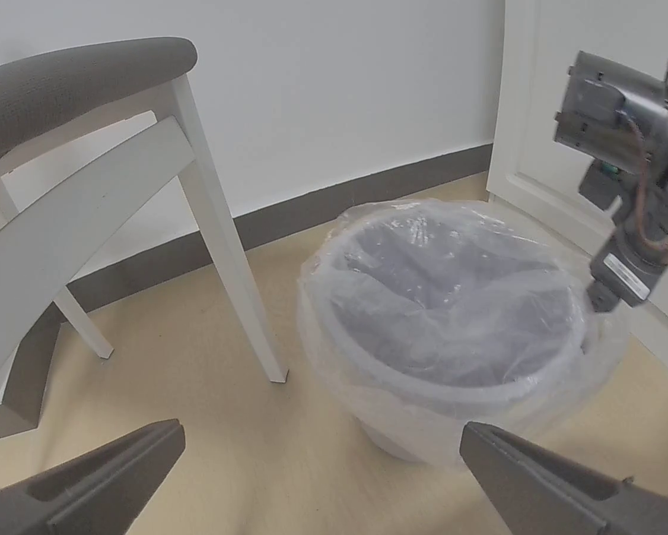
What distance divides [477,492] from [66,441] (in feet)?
2.09

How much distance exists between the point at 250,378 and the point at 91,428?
0.30m

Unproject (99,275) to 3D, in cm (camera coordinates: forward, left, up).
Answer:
(57.4, 52.0, -1.5)

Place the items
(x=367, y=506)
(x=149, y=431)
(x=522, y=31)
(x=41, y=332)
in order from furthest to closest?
(x=41, y=332) > (x=522, y=31) > (x=367, y=506) > (x=149, y=431)

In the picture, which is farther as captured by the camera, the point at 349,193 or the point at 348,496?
the point at 349,193

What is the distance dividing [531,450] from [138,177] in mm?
225

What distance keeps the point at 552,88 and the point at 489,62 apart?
15.09 inches

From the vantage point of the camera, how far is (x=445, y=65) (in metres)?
0.66

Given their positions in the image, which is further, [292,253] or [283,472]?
[292,253]

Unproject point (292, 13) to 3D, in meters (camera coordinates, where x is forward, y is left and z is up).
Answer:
(0.471, 0.071, 0.473)

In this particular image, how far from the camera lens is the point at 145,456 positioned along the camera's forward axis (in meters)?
0.06

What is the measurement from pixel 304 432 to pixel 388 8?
80.3cm

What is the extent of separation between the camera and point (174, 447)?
0.08 metres

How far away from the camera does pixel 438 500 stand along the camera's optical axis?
11.95 inches

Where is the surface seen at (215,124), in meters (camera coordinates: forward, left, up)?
(0.535, 0.226, 0.277)

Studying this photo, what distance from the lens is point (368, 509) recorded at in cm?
30.5

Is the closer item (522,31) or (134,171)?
(134,171)

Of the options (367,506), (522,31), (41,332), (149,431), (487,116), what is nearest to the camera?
(149,431)

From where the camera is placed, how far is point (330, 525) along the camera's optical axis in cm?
29.3

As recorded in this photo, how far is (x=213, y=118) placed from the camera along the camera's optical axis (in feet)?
1.73

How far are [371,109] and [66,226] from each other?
675mm

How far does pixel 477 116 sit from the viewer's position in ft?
2.60

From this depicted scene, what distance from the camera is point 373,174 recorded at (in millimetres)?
757
